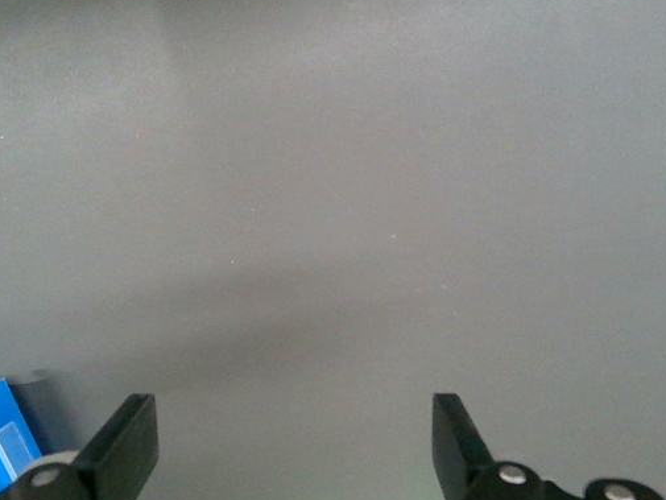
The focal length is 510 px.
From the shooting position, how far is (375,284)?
1.992 ft

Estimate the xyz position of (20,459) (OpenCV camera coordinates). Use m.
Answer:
(-0.384, 0.257, 0.616)

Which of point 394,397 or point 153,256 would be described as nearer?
point 153,256

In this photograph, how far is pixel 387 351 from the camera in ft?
2.06

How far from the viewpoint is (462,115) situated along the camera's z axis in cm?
56.0

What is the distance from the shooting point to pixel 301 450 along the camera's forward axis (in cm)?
66.2

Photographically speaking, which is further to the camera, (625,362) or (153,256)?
(625,362)

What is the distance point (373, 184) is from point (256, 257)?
16.0 centimetres

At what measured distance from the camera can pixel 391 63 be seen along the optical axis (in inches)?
21.43

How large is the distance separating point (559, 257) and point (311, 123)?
327mm

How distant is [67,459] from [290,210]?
38.5 cm

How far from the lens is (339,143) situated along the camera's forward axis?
0.56 m

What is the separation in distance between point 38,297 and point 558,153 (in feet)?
2.07

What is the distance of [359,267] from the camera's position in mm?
601

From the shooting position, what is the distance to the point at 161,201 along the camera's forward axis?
0.58 metres

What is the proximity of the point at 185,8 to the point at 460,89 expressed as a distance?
30.7cm

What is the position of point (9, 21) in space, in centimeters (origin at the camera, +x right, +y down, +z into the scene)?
(-34.7, -24.5, 52.5)

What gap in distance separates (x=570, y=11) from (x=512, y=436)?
0.51m

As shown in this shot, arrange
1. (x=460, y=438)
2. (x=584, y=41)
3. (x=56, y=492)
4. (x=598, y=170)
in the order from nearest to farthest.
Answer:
(x=56, y=492) → (x=460, y=438) → (x=584, y=41) → (x=598, y=170)

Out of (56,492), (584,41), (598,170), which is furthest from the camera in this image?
(598,170)

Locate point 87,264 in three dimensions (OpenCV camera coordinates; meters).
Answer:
(-0.291, 0.017, 0.594)

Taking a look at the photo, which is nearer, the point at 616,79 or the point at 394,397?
the point at 616,79

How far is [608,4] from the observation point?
533 mm
